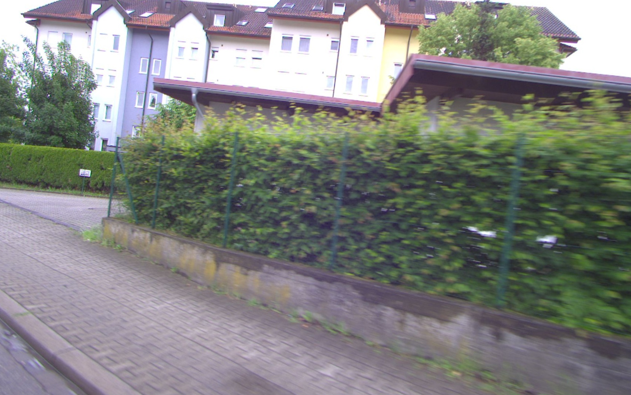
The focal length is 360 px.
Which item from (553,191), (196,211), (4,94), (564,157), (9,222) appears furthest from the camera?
(4,94)

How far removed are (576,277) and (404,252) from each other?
158cm

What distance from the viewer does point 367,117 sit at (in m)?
4.08

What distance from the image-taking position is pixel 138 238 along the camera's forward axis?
20.6 ft

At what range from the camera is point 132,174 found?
6.97 m

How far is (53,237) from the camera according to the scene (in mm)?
7231

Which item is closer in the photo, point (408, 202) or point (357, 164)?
point (408, 202)

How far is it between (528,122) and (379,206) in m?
1.71

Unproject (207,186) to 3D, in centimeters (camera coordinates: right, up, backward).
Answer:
(-174, 17, -584)

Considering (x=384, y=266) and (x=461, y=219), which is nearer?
(x=461, y=219)

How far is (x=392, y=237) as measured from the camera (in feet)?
13.6

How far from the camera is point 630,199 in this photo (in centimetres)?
309

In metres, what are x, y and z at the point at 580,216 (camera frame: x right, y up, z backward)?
(2.42, -0.17, -3.33)

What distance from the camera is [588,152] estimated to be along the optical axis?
10.5 ft

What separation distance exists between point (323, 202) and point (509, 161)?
2114 mm

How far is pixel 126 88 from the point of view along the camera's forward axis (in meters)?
31.0

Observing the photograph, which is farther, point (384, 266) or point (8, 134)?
point (8, 134)

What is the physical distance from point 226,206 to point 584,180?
14.2 feet

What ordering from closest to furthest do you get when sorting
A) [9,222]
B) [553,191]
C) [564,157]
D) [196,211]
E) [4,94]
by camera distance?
1. [564,157]
2. [553,191]
3. [196,211]
4. [9,222]
5. [4,94]

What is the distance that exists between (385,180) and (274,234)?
1.67m

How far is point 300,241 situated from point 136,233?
3.33 metres

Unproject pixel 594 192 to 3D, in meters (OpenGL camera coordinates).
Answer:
(2.49, 0.04, -3.25)

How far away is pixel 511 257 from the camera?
327cm
